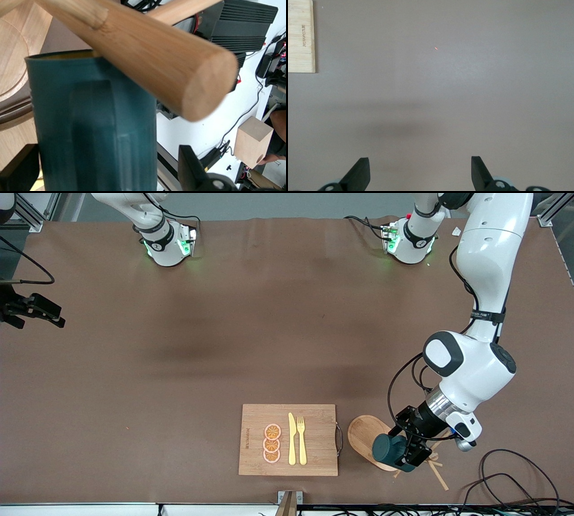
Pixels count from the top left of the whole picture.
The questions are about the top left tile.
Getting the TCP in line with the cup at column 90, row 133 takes 0.4 cm left and 3.8 cm up.
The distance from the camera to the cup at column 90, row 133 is 10.7 cm.
